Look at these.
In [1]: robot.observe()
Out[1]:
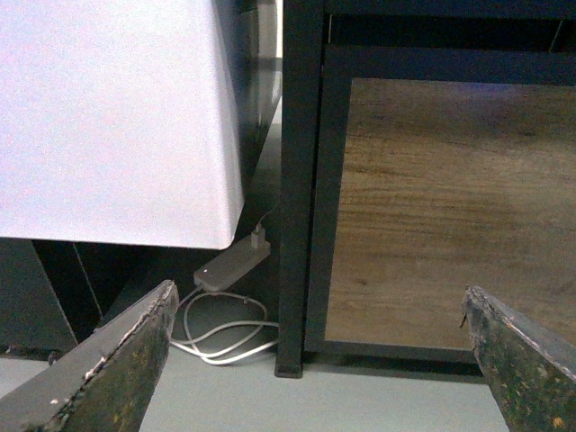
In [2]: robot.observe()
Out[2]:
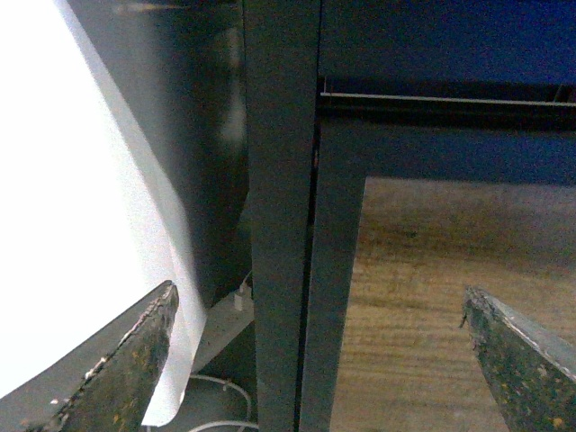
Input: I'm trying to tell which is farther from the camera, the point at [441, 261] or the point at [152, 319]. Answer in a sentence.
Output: It's the point at [441, 261].
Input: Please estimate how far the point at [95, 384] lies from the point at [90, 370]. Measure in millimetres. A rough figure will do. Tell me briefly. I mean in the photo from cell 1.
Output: Somewhere around 3 millimeters.
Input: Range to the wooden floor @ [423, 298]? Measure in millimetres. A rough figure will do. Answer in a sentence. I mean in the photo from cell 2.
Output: That's 263 millimeters.
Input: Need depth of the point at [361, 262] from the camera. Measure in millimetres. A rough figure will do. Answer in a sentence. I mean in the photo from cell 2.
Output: Its depth is about 247 millimeters.
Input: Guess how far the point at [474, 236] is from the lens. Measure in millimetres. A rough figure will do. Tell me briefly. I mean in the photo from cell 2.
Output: Estimated at 230 millimeters.
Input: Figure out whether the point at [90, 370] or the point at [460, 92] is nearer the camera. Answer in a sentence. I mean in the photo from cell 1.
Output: It's the point at [90, 370].
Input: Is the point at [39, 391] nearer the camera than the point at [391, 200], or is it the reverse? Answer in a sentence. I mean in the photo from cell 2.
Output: The point at [39, 391] is the nearer one.
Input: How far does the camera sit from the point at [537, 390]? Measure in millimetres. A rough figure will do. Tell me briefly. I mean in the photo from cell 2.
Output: Close to 74 millimeters.
